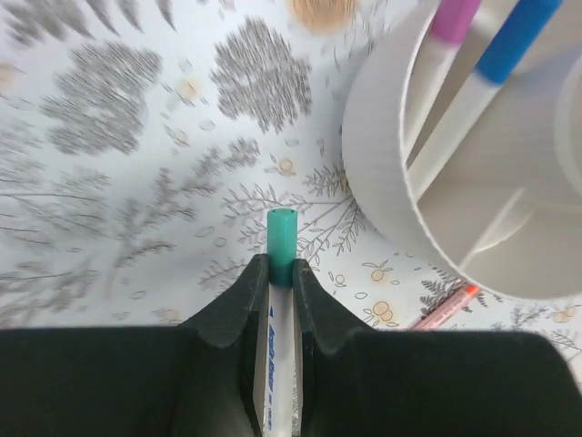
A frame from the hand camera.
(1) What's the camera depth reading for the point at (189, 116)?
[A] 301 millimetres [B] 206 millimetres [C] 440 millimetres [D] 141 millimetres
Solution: [B] 206 millimetres
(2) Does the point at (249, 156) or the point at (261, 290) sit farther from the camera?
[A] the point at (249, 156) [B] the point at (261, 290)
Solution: [A] the point at (249, 156)
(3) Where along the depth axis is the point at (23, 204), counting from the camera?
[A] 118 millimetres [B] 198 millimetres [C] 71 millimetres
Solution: [B] 198 millimetres
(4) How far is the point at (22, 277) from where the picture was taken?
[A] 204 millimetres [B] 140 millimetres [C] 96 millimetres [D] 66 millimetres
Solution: [A] 204 millimetres
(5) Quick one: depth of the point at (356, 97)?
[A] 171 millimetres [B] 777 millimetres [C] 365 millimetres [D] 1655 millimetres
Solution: [A] 171 millimetres
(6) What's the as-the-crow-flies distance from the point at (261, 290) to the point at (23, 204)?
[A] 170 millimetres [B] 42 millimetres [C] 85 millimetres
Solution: [A] 170 millimetres
